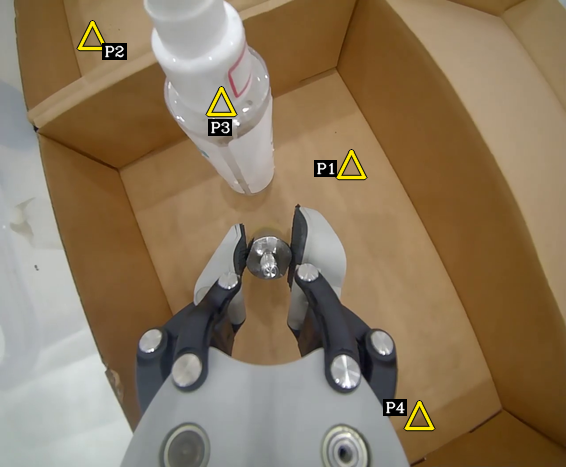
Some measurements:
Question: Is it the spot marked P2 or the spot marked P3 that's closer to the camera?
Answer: spot marked P3

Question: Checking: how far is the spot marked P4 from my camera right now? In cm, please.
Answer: 14.3

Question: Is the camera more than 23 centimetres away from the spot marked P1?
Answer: no

